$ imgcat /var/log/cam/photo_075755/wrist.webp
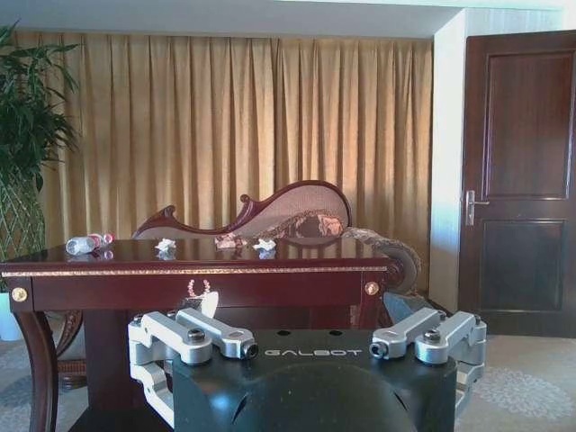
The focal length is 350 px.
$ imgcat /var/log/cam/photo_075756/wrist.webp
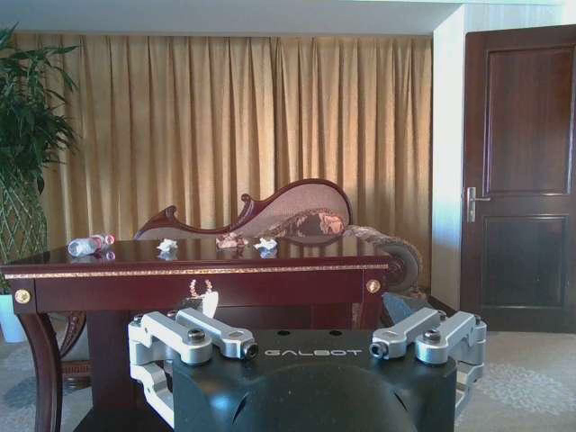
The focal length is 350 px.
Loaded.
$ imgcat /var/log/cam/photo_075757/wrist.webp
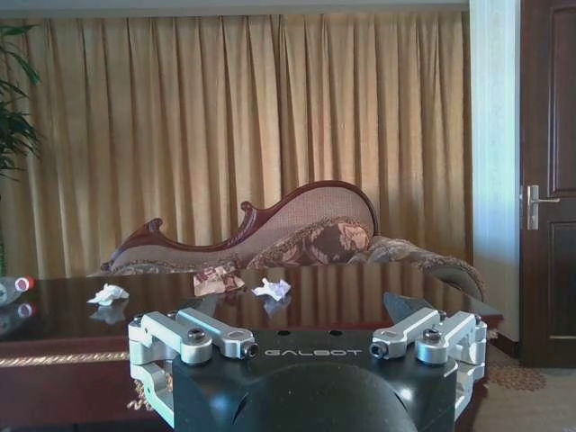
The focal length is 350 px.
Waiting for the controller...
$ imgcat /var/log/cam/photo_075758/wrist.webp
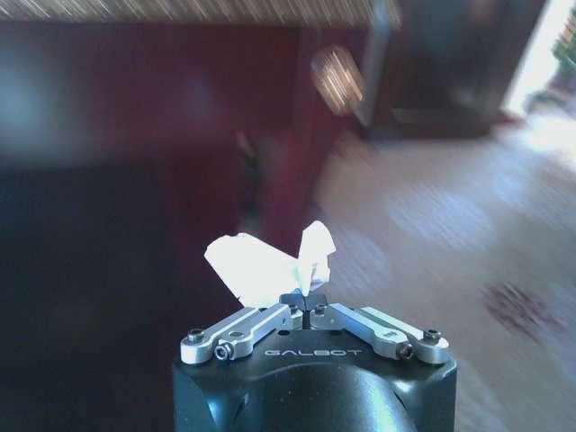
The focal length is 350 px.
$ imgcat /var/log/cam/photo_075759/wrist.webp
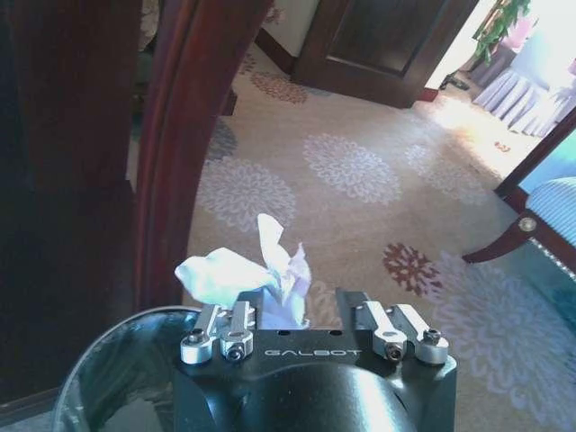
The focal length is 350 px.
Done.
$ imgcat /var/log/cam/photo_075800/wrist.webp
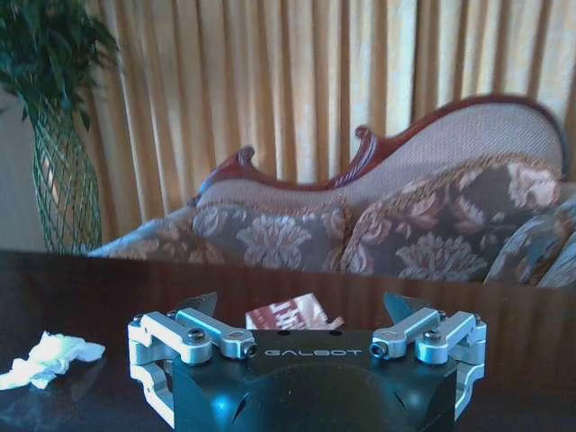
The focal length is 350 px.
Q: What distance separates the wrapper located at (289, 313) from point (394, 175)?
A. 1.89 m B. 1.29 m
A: B
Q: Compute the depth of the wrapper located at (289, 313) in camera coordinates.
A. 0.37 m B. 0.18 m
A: A
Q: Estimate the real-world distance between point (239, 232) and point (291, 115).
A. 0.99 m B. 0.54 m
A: A
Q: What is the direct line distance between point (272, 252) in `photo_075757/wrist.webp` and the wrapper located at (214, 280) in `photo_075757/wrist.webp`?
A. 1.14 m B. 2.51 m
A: A
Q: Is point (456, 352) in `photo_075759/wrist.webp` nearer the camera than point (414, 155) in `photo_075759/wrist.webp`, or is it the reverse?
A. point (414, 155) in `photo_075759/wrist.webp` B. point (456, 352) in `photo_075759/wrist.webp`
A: B
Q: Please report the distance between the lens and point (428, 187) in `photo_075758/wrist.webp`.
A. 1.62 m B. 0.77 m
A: A
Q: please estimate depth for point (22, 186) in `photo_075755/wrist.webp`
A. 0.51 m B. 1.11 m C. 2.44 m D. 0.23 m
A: C
